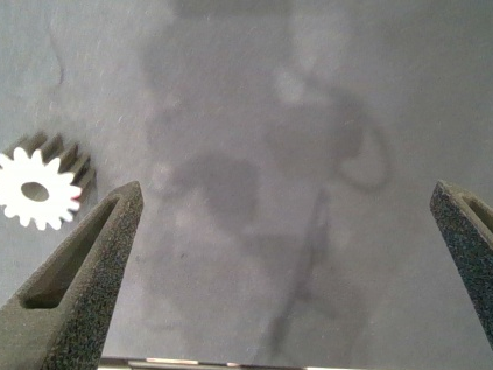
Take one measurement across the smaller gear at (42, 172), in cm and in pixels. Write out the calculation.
Physical size ≈ 5.0 cm
Opposite edges: (18, 215), (62, 139)
Apparent size = √((62 - 18)² + (215 - 139)²) = 88 px
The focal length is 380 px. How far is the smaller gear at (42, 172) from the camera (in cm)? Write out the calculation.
Distance from the camera = focal length · physical size / apparent size = 380 · 5.0 / 88 = 21.6 cm
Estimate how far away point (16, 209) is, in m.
0.215
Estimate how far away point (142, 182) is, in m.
0.244
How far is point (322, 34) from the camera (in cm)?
20.5
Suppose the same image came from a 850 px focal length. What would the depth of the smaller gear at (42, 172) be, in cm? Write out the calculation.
Distance from the camera = focal length · physical size / apparent size = 850 · 5.0 / 88 = 48.3 cm
